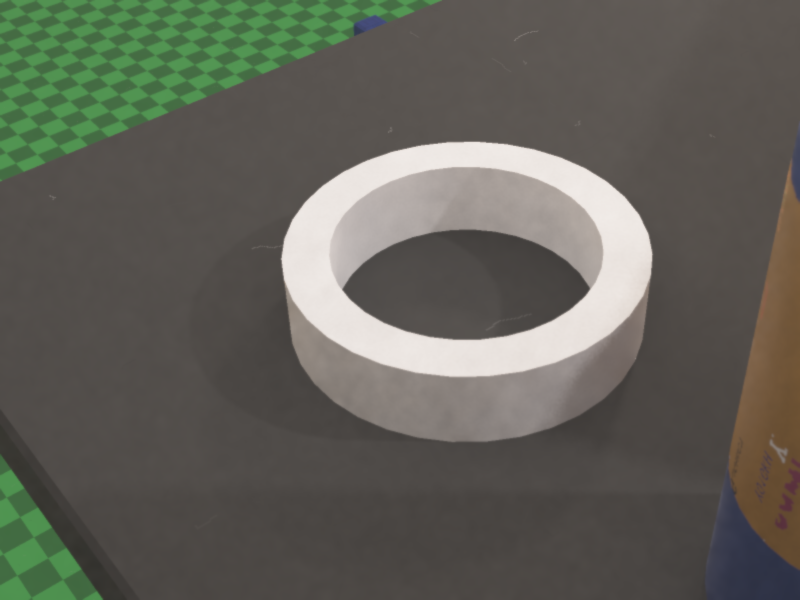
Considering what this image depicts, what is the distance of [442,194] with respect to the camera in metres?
0.38

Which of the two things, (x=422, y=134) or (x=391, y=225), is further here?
(x=422, y=134)

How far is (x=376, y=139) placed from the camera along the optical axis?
427 millimetres

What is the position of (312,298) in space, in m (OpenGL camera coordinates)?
(-0.023, 0.000, -0.330)

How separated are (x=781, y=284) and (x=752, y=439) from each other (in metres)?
0.04

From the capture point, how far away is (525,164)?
0.37 meters

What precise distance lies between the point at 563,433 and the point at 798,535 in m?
0.09

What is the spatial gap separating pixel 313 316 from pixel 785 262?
14.2 centimetres

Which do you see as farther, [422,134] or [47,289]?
[422,134]

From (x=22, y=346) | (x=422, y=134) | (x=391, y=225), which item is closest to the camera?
(x=22, y=346)

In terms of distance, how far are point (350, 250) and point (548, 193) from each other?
6.1 cm

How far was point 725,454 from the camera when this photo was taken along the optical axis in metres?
0.32

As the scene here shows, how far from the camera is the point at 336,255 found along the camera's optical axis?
0.36 meters

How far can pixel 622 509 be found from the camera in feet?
0.99

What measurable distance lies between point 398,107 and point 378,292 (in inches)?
3.95

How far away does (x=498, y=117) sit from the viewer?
1.426 ft

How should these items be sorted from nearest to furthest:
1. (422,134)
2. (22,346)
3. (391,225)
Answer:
(22,346) < (391,225) < (422,134)

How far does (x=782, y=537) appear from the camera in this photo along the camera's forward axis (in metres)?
0.24

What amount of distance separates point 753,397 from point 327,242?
0.477ft

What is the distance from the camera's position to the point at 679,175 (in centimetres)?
40.5

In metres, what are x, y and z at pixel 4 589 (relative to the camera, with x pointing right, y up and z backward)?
(-0.446, -0.326, -1.395)

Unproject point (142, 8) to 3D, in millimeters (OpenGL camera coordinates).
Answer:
(-501, 568, -2408)
